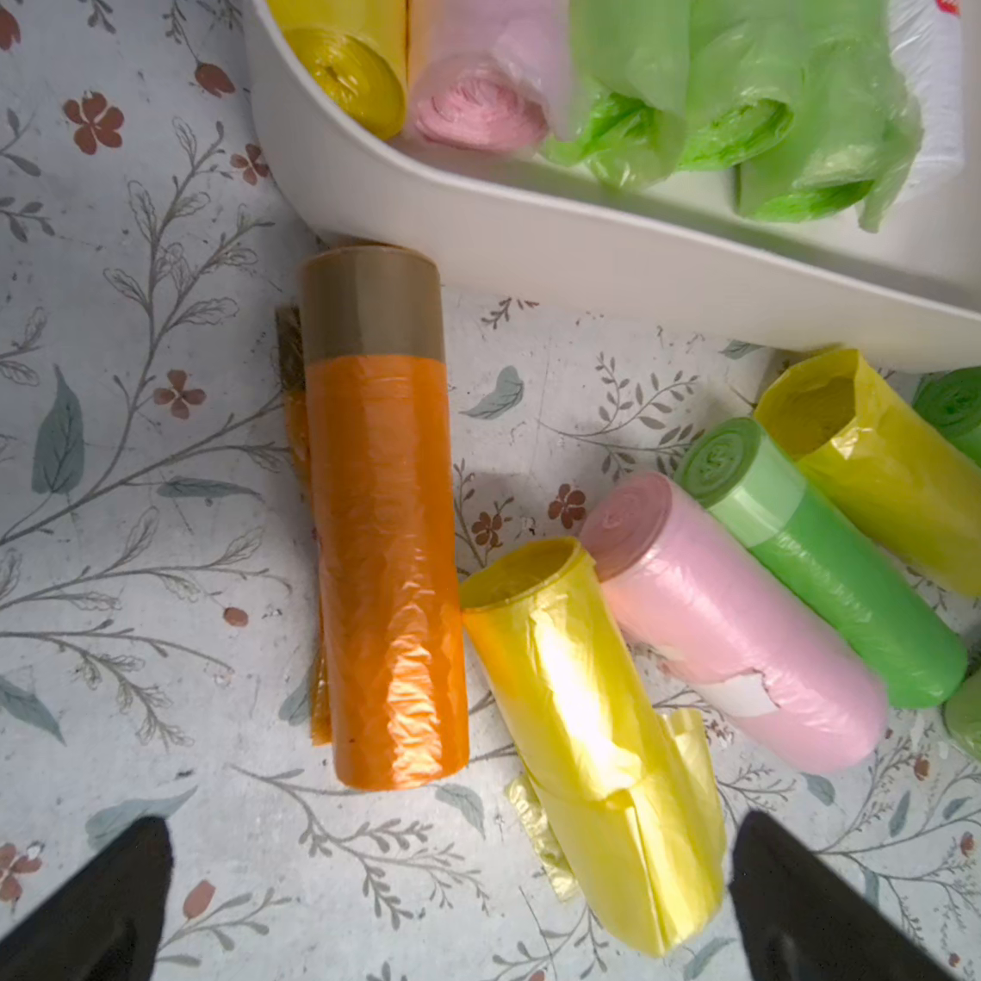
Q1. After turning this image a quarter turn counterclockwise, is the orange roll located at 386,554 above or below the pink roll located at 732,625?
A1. below

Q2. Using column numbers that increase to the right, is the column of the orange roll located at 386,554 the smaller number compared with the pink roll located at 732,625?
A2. yes

